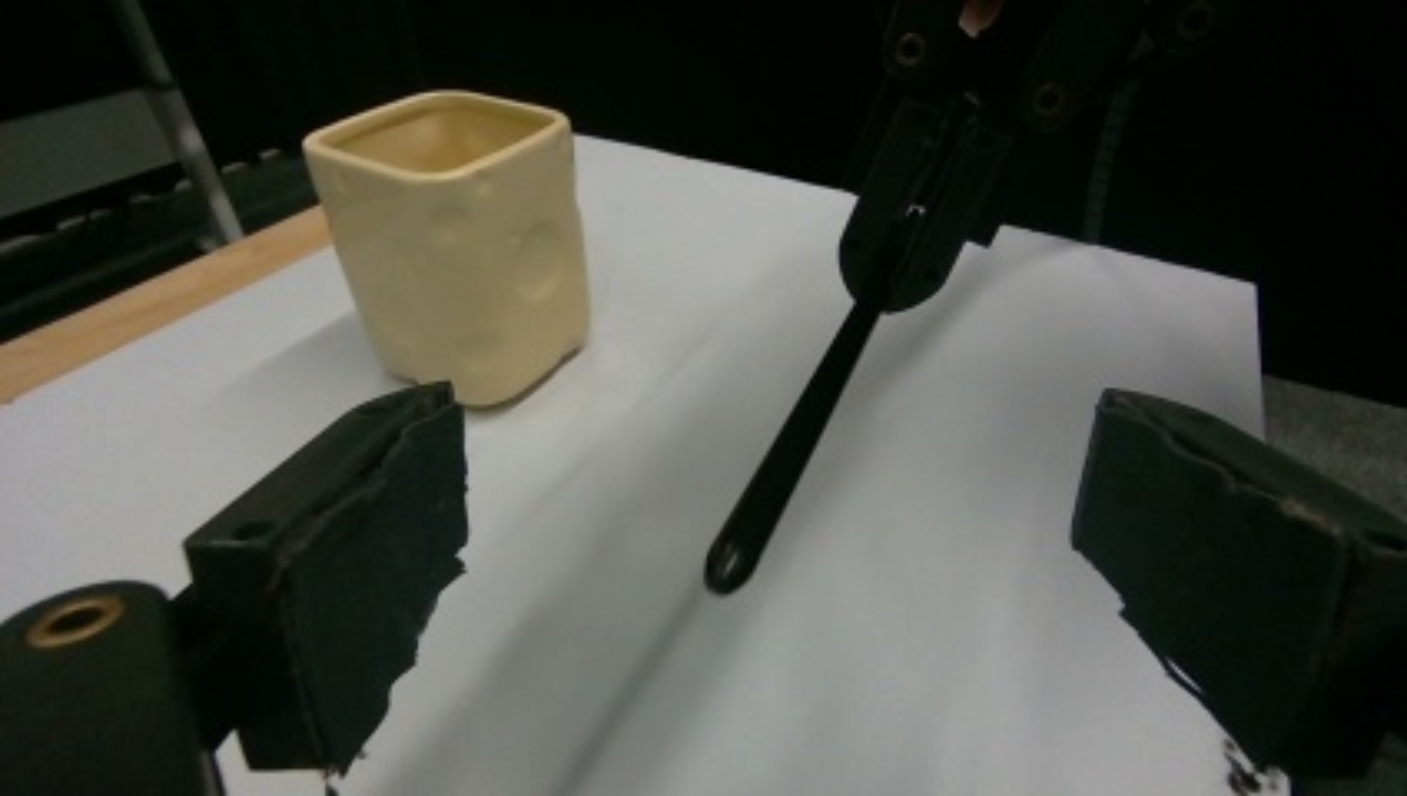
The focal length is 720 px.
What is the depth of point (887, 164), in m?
0.14
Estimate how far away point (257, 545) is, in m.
0.06
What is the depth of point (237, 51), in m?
1.86
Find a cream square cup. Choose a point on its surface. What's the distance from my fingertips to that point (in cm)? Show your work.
Where the fingertips would meet: pixel (765, 446), depth ~ 11.4 cm
Cream square cup: pixel (486, 323), depth ~ 28.8 cm
Forward = object depth - fingertip depth = 28.8 - 11.4 = 17.4 cm
Right of the fingertips ~ -9.7 cm
Down from the fingertips ~ -3.8 cm
Straight-line distance = sqrt(forward**2 + right**2 + down**2) = sqrt(17.4**2 + (-9.7)**2 + (-3.8)**2) = 20.3 cm
